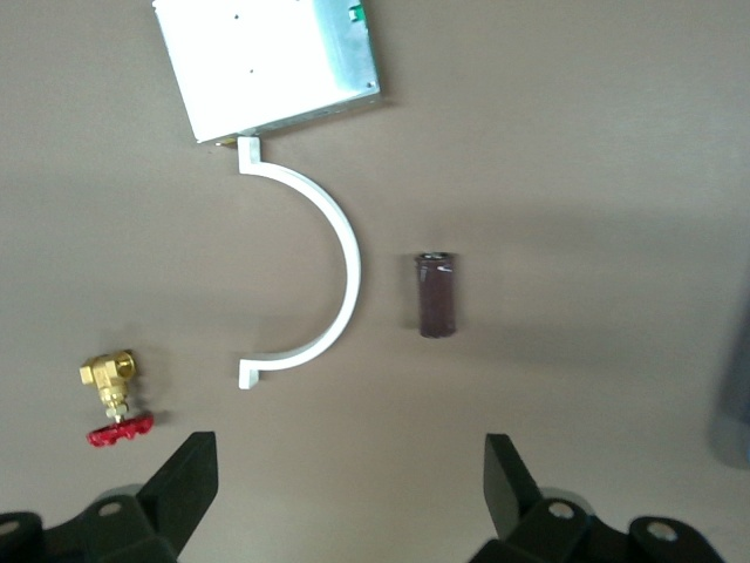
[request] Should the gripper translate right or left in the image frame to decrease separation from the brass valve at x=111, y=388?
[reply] left
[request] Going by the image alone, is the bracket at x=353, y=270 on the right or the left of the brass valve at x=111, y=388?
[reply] right
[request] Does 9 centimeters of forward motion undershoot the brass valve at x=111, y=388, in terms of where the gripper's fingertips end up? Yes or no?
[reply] Yes
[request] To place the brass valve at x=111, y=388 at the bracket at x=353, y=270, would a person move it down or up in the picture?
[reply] up
